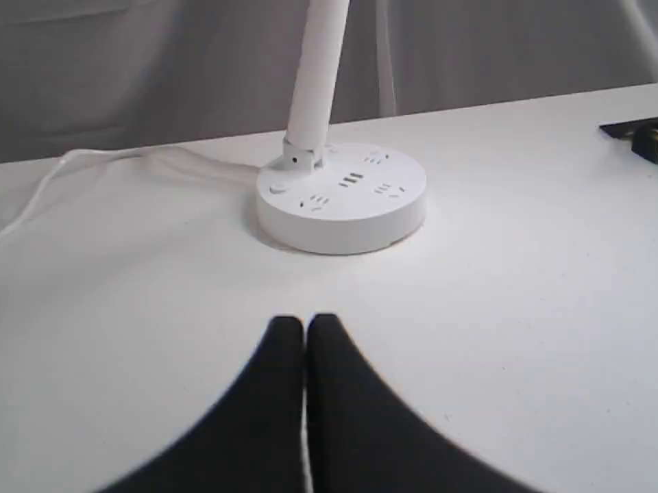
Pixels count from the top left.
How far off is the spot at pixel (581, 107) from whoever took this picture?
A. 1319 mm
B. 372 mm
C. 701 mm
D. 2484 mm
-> C
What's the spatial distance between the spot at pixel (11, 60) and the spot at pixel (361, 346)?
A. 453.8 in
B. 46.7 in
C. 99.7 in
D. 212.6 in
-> B
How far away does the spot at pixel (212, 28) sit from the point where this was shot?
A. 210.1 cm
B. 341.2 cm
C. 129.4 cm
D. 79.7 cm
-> C
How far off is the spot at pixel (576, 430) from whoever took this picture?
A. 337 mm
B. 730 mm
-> A
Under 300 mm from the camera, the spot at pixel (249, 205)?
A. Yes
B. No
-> B
